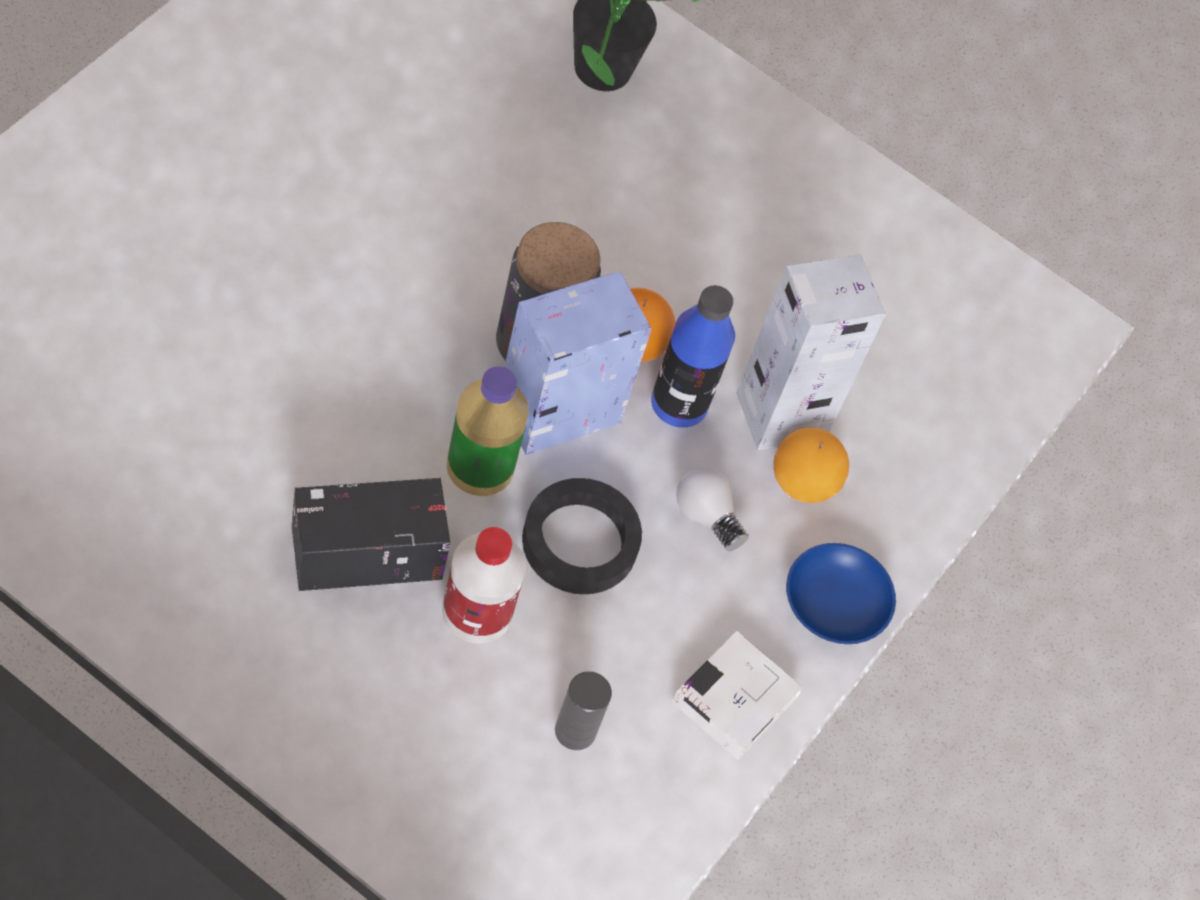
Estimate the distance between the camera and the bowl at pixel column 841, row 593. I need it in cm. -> about 206 centimeters
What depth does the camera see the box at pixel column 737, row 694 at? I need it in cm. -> about 197 centimeters
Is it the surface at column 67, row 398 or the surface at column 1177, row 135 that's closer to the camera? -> the surface at column 67, row 398
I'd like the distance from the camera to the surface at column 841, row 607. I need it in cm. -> about 205 centimeters
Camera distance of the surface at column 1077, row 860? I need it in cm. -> about 295 centimeters
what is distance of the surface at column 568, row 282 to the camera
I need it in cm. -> about 201 centimeters
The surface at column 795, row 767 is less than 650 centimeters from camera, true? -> yes
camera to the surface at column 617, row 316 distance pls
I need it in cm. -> about 198 centimeters
